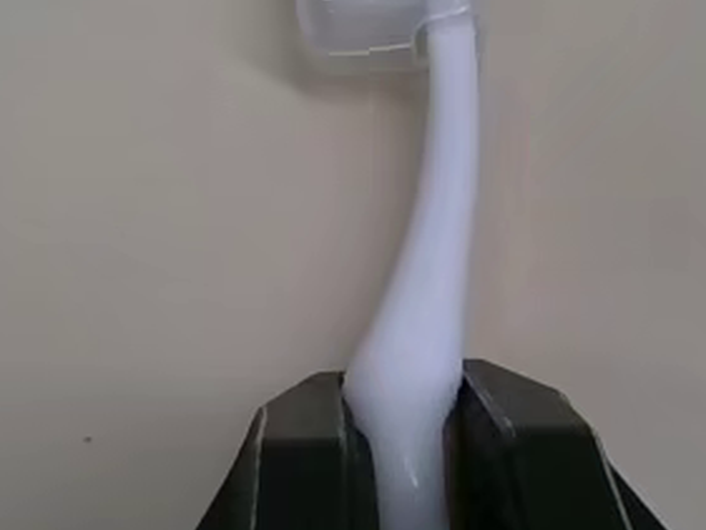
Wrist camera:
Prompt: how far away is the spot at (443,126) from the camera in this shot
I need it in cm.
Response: Looks like 10.2 centimeters.

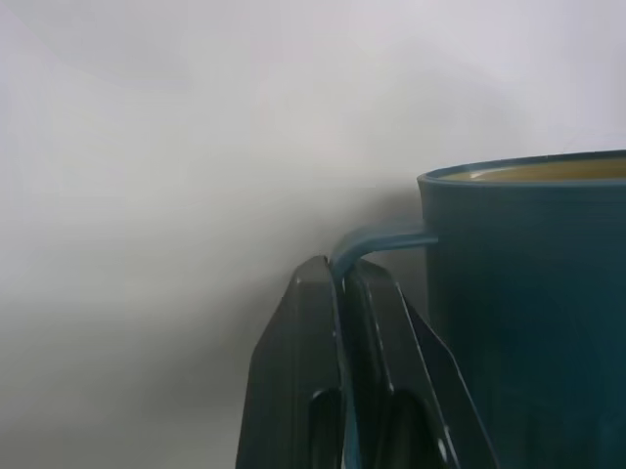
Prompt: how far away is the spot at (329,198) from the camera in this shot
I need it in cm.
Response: Looks like 13.5 centimeters.

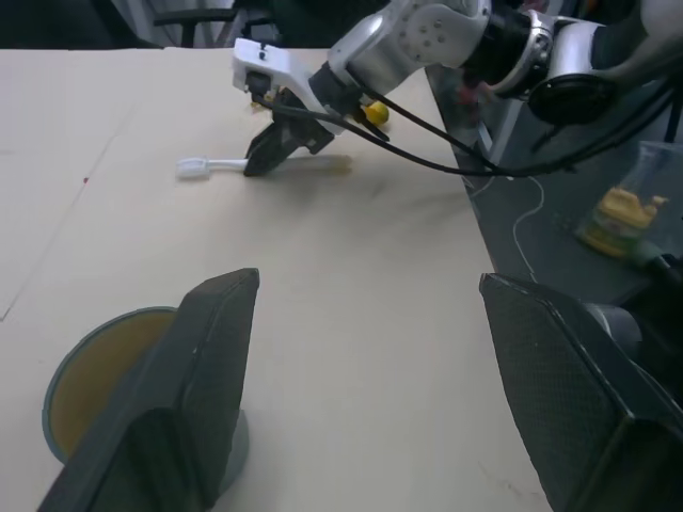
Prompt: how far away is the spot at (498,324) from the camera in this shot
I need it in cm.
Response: Looks like 9.5 centimeters.

